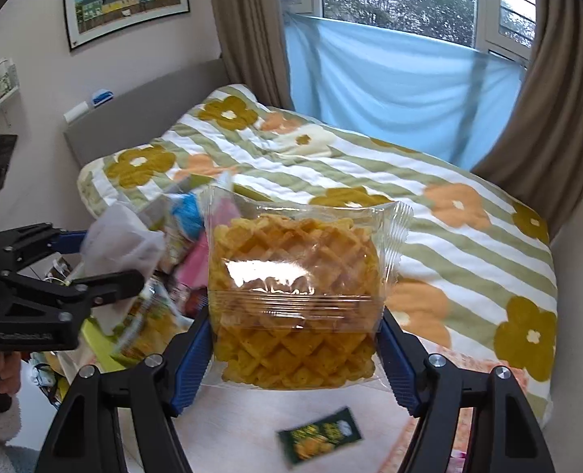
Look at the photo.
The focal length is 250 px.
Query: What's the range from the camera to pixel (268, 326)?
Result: 94 mm
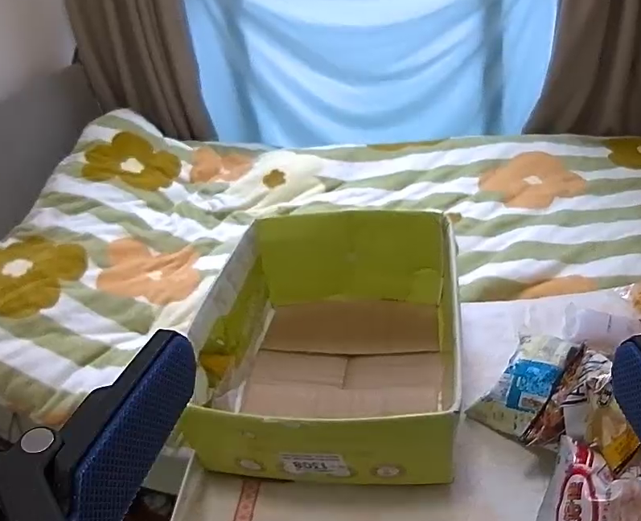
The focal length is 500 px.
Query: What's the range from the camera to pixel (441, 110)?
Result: 1672 mm
